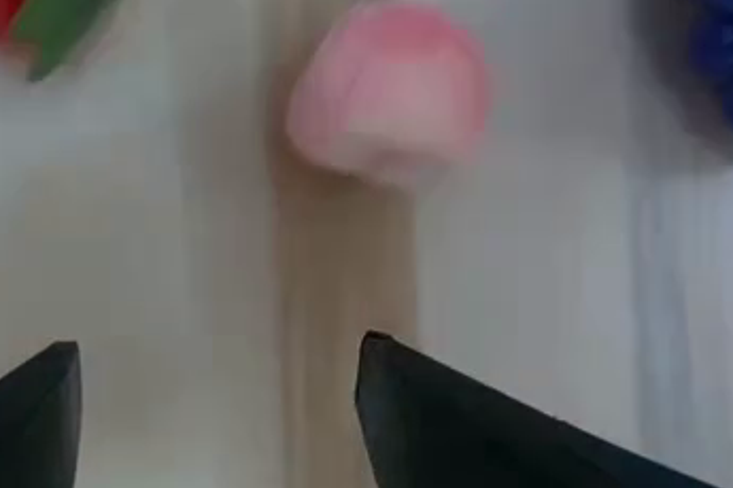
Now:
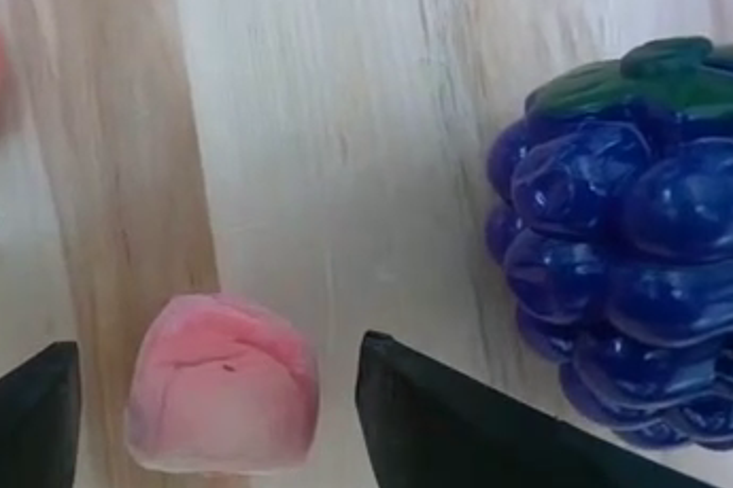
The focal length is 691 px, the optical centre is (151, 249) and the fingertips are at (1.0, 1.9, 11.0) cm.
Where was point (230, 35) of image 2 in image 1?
out of view
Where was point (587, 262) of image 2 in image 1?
out of view
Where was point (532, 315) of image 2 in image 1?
[727, 8]
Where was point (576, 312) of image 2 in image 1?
out of view
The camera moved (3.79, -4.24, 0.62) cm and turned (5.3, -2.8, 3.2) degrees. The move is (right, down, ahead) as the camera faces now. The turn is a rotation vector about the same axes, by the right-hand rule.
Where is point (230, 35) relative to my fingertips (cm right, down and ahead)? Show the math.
Same point in image 1: out of view, so can't triangulate
Depth ≈ 12.4 cm
Right of the camera = (x - centre x) * depth / focal length = (230 - 151) * 12.4 / 691 = 1.4 cm
Down from the camera = (y - centre y) * depth / focal length = (35 - 249) * 12.4 / 691 = -3.8 cm
Offset = (right, down, depth) - fingertips = (1.4, -3.8, 12.4) - (1.0, 1.9, 11.0) = (0.4, -5.7, 1.4) cm
Would the fingertips close on that exact spot? no
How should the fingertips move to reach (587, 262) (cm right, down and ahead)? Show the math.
Same point in image 1: out of view, so can't triangulate
Depth ≈ 9.0 cm
Right of the camera = (x - centre x) * depth / focal length = (587 - 151) * 9.0 / 691 = 5.7 cm
Down from the camera = (y - centre y) * depth / focal length = (262 - 249) * 9.0 / 691 = 0.2 cm
Offset = (right, down, depth) - fingertips = (5.7, 0.2, 9.0) - (1.0, 1.9, 11.0) = (4.7, -1.7, -2.0) cm
Would the fingertips close on that exact spot? no
